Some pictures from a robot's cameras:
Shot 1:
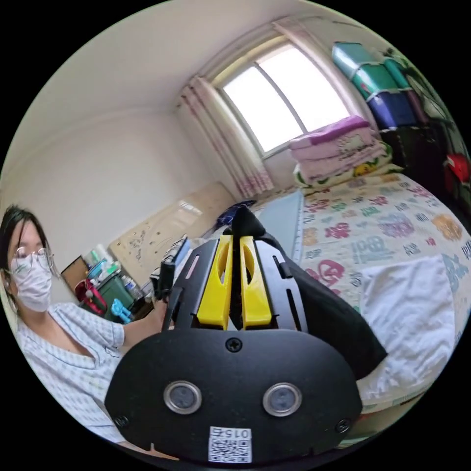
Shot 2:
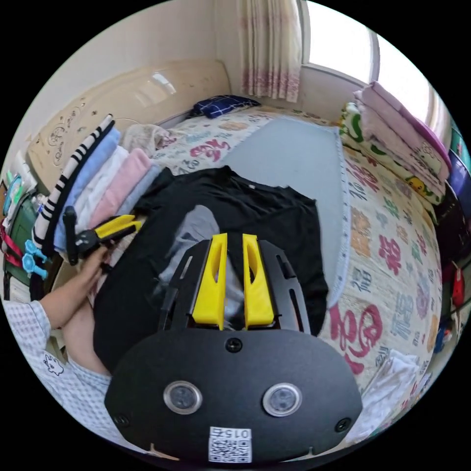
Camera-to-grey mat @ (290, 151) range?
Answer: ~0.72m
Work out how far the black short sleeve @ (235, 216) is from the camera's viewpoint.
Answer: ~0.50m
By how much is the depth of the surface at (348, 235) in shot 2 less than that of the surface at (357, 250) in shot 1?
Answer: 0.16m
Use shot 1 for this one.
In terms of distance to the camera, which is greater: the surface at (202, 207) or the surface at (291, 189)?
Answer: the surface at (202, 207)
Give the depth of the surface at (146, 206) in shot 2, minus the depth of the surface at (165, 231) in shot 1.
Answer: -1.67m
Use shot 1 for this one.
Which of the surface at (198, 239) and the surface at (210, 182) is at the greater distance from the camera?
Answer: the surface at (210, 182)
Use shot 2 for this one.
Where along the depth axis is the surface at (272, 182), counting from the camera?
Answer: ~0.58m
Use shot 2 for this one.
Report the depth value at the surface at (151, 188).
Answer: ~0.59m
